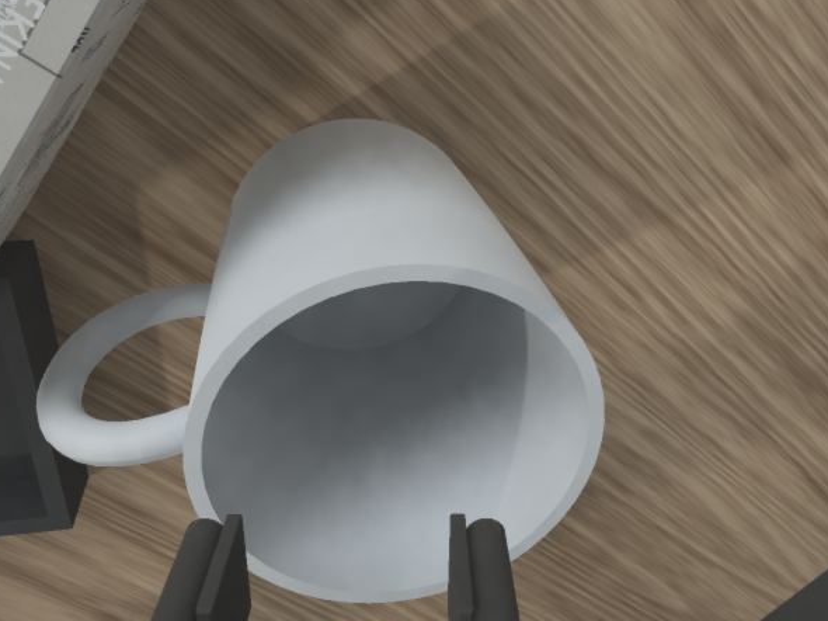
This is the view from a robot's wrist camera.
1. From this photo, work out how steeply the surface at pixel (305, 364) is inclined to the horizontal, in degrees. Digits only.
88
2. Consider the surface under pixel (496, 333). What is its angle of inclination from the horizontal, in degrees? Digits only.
89
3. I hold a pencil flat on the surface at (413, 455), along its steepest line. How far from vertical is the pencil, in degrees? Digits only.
1
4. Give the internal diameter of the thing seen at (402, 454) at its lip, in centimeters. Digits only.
8.2
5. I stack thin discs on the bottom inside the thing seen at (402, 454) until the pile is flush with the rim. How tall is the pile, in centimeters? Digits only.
10.3
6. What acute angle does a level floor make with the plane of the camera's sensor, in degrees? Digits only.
31
